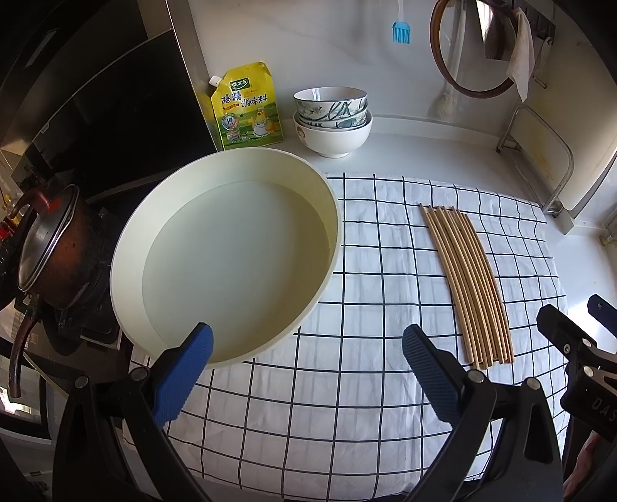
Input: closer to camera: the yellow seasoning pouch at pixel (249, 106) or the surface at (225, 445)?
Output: surface at (225, 445)
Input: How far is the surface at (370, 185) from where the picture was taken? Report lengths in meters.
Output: 0.341
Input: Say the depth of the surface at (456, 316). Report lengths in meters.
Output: 0.243
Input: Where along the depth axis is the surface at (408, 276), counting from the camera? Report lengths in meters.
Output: 0.274
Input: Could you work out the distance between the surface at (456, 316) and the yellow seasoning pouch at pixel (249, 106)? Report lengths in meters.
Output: 0.487
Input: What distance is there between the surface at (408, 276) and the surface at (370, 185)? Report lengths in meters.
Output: 0.153
